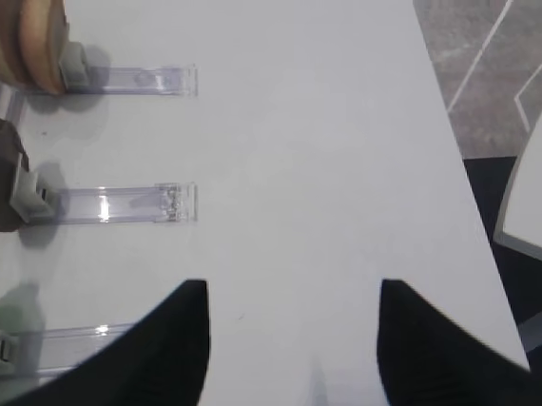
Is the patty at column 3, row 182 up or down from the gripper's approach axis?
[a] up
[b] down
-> [b] down
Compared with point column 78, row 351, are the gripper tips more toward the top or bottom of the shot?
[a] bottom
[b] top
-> [b] top
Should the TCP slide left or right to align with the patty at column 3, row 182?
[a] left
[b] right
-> [a] left
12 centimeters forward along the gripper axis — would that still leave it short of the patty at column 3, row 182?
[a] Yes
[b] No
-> [a] Yes
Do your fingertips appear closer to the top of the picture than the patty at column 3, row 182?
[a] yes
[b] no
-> [b] no
